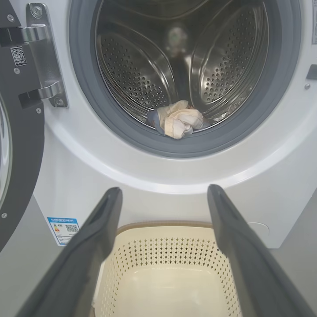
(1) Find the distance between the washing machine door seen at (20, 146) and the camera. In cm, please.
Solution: Roughly 28.4 cm.
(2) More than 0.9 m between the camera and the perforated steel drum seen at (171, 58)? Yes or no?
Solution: No.
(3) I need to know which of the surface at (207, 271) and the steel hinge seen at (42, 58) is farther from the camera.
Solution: The more distant is the surface at (207, 271).
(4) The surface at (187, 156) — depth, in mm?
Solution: Looks like 398 mm.
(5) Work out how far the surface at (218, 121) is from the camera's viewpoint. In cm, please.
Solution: Depth: 42.4 cm.
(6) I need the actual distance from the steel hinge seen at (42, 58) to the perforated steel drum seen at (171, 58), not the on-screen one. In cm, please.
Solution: I get 36.6 cm.
